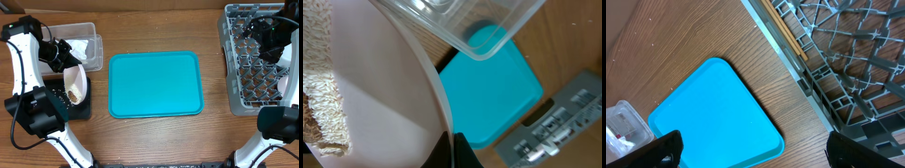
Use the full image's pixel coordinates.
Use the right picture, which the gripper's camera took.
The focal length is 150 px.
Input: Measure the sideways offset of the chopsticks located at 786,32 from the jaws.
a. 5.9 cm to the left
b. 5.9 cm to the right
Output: b
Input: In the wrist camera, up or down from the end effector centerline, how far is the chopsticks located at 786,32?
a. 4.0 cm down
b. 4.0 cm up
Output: b
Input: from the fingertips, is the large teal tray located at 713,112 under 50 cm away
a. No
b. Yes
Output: b
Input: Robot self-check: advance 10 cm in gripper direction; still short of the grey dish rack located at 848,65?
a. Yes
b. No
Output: a
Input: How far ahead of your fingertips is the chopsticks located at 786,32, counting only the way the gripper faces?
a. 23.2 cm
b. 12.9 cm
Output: a
